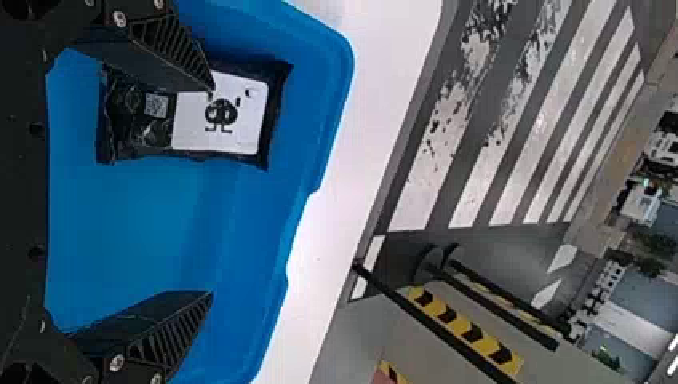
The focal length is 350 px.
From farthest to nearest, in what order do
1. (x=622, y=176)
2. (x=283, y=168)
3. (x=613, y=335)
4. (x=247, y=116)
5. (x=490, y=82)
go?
(x=613, y=335)
(x=622, y=176)
(x=490, y=82)
(x=283, y=168)
(x=247, y=116)

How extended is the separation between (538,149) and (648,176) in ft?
20.624

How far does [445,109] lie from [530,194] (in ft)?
7.139

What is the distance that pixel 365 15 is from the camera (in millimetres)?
337

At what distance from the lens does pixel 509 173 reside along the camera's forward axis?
2855mm

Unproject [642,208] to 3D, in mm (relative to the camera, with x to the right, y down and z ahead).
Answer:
(6268, 376, 7099)

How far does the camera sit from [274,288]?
0.987 feet

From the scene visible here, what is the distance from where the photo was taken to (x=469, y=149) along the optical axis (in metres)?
2.228

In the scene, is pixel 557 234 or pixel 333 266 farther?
pixel 557 234

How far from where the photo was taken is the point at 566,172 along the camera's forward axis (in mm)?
4060

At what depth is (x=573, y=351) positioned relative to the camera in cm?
226.2

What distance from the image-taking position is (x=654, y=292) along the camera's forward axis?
917.0cm

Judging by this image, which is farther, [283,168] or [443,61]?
[443,61]

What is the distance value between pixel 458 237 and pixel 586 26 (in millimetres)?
1948

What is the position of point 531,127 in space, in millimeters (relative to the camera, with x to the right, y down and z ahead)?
(1555, -514, 2783)

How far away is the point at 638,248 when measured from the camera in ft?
30.705

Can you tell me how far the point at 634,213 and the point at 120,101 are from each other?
30.818 ft

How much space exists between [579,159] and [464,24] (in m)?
3.480

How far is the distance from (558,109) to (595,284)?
31.172 feet

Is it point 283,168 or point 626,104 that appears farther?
point 626,104

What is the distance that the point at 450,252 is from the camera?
104.39 inches

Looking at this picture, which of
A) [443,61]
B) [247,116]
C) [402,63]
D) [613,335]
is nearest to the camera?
[247,116]

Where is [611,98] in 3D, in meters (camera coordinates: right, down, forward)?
(3.242, -1.101, 4.082)
